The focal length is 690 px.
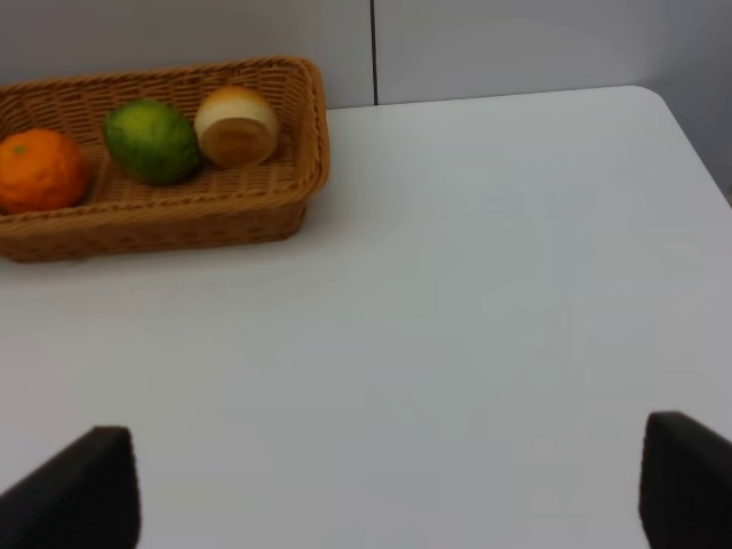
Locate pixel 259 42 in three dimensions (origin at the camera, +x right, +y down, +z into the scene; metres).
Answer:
(-0.095, -0.213, 0.625)

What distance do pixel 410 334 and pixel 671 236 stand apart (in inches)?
8.62

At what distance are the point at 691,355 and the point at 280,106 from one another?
15.84 inches

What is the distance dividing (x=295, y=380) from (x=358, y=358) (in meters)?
0.044

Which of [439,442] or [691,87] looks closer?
[439,442]

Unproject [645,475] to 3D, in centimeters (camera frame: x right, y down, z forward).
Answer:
(4.7, 3.3, 11.7)

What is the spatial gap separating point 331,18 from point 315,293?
261 mm

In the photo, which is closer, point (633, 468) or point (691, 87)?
point (633, 468)

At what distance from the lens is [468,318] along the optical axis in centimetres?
48.0

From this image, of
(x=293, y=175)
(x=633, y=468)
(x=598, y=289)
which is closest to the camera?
(x=633, y=468)

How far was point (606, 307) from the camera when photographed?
18.88 inches

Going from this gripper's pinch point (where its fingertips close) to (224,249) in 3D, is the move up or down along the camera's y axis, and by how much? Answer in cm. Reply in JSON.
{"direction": "up", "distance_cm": 5.4}

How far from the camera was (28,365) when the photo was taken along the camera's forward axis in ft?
1.559

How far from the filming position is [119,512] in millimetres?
112

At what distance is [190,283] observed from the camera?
522mm

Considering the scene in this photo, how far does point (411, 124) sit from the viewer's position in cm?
65.2

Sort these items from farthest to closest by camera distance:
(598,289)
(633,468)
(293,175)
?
(293,175) > (598,289) > (633,468)

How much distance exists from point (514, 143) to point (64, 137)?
387mm

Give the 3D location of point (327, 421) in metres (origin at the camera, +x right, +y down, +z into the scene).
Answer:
(-0.023, 0.088, 0.429)

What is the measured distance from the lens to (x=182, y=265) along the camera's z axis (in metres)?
0.535

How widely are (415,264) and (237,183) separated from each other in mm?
182

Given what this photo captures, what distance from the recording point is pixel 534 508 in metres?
0.382

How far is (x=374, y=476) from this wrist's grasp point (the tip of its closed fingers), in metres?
0.293

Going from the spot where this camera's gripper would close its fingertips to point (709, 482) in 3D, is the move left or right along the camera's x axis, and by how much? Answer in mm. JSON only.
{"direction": "right", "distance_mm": 43}

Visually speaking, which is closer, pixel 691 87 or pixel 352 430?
pixel 352 430

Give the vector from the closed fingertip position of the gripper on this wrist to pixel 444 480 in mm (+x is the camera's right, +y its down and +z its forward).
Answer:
(41, 85, 276)

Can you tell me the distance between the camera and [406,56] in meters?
0.640
